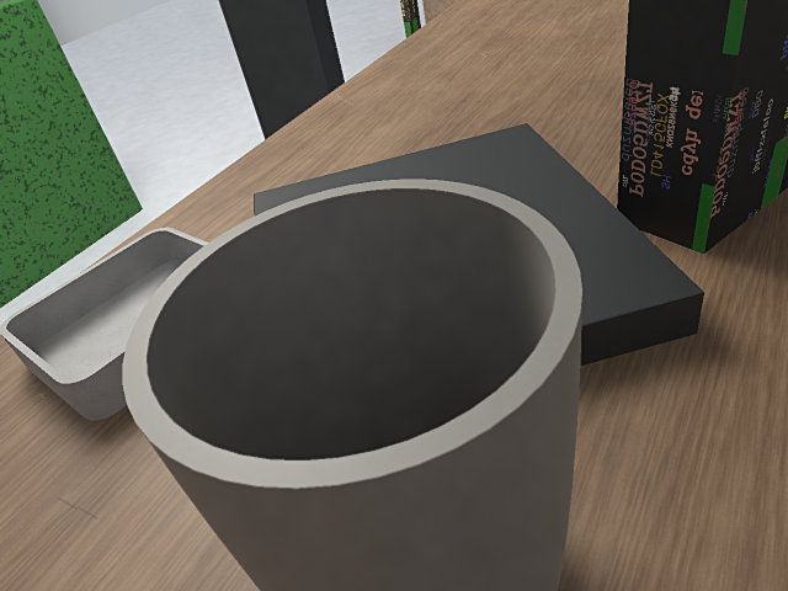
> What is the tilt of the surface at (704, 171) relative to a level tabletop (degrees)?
90
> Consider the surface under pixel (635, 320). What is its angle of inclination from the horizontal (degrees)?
90
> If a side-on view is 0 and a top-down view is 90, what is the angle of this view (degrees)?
38
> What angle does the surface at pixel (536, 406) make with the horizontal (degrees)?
90
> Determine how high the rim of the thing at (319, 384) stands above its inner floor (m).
0.11
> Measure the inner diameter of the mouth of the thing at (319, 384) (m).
0.08
